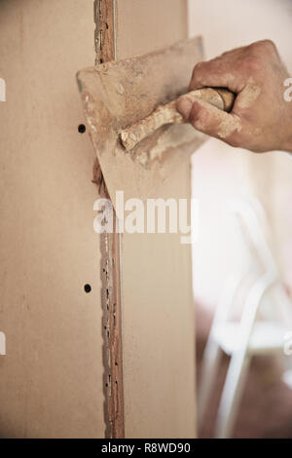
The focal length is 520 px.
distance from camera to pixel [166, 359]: 77.7 cm.
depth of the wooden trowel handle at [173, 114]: 64.7 cm.
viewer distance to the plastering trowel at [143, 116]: 65.4 cm.
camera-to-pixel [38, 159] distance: 71.6 cm.
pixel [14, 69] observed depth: 72.9 cm.
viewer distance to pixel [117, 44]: 66.6 cm.
